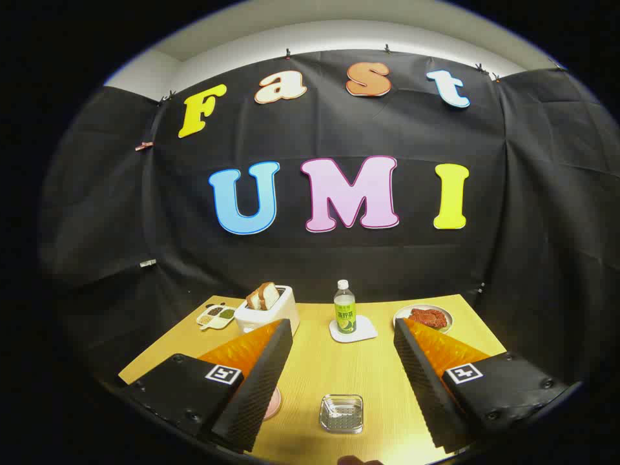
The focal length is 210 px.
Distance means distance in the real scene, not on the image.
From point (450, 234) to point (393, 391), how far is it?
0.696 m

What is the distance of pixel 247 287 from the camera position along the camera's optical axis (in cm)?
94.4

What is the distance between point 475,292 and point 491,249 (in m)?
0.254

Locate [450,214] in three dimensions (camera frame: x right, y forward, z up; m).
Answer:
(0.550, 0.704, 0.091)

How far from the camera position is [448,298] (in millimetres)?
678

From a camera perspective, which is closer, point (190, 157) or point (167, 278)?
point (190, 157)

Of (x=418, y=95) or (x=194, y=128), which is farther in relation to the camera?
(x=194, y=128)

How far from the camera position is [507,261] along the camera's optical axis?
623 millimetres

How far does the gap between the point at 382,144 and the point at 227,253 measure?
838mm

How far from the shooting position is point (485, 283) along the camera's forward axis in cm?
72.9

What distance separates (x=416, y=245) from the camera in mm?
757

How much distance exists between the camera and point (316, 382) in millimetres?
391

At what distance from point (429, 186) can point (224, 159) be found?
859mm

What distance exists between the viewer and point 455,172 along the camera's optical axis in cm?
66.3

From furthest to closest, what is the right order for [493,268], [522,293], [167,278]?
[167,278] > [493,268] > [522,293]

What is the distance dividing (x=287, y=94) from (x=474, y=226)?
1.021 m

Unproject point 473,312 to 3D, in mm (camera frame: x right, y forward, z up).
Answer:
(555, 524, -321)

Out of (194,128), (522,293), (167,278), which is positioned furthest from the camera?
(167,278)

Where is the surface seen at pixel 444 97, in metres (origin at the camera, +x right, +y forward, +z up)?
(0.533, 0.587, 0.688)

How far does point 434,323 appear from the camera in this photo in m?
0.499

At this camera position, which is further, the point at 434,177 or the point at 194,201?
the point at 194,201

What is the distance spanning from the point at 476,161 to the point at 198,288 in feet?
5.001

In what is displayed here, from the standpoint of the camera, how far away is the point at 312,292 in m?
0.884
